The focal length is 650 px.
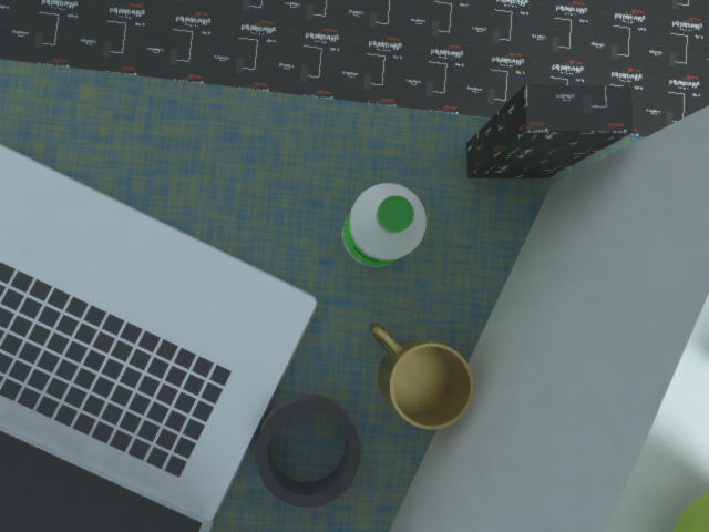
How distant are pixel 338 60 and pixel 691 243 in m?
1.274

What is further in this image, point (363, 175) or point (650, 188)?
point (363, 175)

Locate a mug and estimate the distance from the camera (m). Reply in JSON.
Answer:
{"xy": [423, 380], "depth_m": 0.655}

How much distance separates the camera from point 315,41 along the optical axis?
1524mm

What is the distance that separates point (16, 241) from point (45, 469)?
0.216 meters

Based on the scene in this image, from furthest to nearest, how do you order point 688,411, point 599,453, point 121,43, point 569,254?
point 121,43, point 569,254, point 599,453, point 688,411

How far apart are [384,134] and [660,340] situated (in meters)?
0.395

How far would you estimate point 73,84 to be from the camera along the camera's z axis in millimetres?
648

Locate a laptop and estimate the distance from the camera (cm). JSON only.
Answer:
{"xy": [126, 360], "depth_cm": 62.1}

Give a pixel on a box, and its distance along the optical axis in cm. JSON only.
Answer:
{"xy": [548, 131], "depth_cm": 50.7}

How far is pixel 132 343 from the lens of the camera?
0.622 m

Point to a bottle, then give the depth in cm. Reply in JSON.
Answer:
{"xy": [383, 225], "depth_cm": 52.7}

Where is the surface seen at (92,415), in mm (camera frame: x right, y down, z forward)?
(-250, 142, 615)

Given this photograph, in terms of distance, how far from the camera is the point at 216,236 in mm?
650

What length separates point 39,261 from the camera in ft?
2.037

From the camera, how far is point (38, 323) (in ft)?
2.022

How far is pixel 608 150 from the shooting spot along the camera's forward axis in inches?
27.43

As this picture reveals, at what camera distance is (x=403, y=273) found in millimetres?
665

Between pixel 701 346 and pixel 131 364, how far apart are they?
492 mm

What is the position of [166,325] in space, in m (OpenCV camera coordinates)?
(-0.183, 0.058, 0.627)
